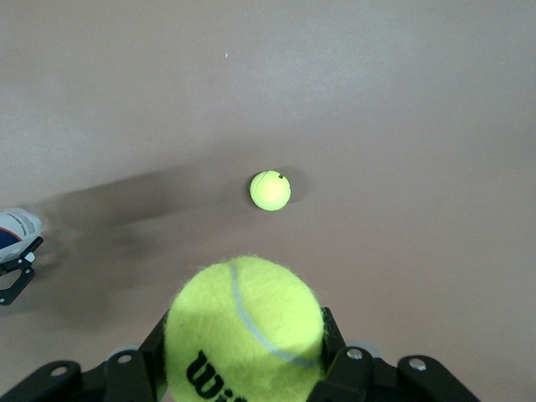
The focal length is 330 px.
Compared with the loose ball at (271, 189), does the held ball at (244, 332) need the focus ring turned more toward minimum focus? Yes.
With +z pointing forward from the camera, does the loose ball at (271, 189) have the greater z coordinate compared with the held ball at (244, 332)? Yes.
